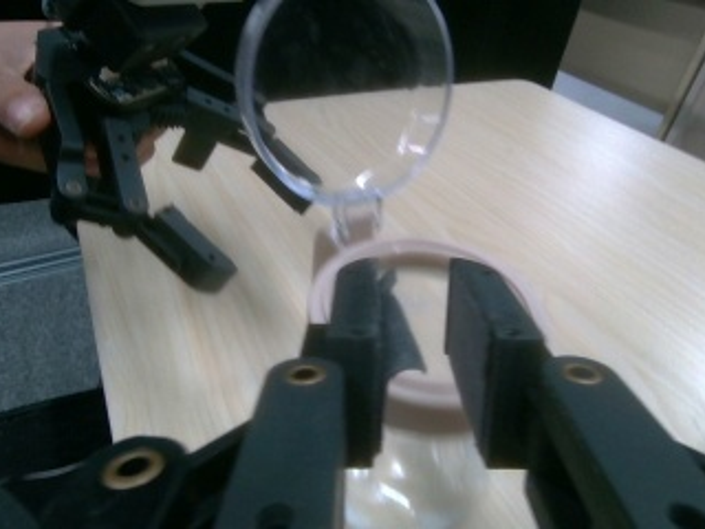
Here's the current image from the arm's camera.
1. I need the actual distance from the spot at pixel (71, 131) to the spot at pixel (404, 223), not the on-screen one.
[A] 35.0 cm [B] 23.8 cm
[B]
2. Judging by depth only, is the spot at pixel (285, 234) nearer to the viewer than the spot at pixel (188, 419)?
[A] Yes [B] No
[B]
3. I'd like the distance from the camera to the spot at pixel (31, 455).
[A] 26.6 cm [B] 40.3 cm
[B]
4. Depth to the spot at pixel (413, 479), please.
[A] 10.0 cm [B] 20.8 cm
[B]
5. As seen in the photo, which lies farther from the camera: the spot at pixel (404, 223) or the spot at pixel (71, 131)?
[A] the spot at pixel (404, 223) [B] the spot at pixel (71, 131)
[A]
